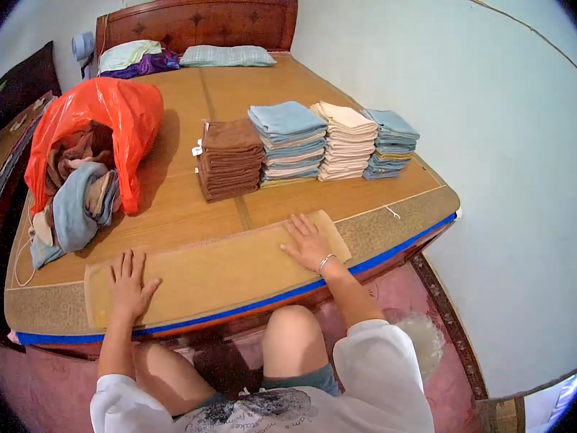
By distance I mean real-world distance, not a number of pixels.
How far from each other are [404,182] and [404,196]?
0.085 meters

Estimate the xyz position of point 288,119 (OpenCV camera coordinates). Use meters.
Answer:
(0.001, -0.248, 0.530)

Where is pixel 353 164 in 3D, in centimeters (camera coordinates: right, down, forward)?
(20.3, -16.1, 66.0)

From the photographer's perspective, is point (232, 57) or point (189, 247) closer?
point (189, 247)

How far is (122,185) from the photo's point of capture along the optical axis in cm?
40.3

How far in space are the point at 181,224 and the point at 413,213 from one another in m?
0.696

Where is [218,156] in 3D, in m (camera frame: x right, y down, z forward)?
(-0.161, -0.136, 0.474)

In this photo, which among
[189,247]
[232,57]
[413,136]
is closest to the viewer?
[189,247]

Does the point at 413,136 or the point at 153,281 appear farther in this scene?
the point at 413,136

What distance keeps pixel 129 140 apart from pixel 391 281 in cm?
119.5

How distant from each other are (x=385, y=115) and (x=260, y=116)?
43.9 centimetres

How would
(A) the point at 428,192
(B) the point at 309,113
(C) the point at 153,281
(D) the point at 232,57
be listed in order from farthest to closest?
(D) the point at 232,57, (A) the point at 428,192, (B) the point at 309,113, (C) the point at 153,281

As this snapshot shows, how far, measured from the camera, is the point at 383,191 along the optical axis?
0.694 metres

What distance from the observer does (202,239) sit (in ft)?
1.613

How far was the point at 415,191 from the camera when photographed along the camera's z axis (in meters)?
0.721

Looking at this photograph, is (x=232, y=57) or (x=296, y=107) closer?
(x=296, y=107)

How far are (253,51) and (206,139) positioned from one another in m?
1.236

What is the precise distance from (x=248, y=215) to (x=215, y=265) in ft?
0.495

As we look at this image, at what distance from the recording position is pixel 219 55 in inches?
46.78

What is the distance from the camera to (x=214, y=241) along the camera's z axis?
492 mm

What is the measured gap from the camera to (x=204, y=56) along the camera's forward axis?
1.163 metres

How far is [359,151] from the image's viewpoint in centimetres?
63.8

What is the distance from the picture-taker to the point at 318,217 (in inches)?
22.62
